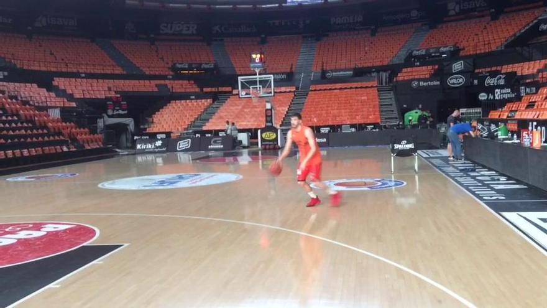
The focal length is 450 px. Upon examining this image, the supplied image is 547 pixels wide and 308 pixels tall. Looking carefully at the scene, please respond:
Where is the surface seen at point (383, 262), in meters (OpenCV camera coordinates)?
(1.09, 1.08, 4.47)

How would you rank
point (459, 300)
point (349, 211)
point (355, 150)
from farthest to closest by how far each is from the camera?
point (355, 150) → point (349, 211) → point (459, 300)

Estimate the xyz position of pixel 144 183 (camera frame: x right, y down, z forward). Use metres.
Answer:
(-3.35, 0.77, 11.67)

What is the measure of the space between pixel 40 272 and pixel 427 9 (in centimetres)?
3709

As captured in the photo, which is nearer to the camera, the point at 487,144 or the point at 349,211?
the point at 349,211

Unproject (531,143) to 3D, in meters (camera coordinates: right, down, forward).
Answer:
(5.13, -0.21, 8.96)

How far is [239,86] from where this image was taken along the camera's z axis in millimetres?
27422

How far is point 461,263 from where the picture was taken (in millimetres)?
4344

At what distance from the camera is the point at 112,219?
729 cm

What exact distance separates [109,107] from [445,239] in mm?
26270

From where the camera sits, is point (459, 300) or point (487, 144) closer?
point (459, 300)

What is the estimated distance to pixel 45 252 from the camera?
5262mm

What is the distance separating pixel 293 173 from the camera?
41.6ft

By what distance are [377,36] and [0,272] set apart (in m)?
36.3

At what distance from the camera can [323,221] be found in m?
6.52

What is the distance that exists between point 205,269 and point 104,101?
2607 cm

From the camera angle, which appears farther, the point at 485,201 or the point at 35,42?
the point at 35,42

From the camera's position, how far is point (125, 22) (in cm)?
3716

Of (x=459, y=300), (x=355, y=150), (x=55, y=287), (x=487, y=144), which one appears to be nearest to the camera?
(x=459, y=300)

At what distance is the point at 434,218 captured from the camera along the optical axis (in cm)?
638

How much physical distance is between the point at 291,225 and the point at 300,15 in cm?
3459

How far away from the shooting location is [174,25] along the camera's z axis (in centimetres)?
3900

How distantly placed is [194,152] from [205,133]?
4.62 metres
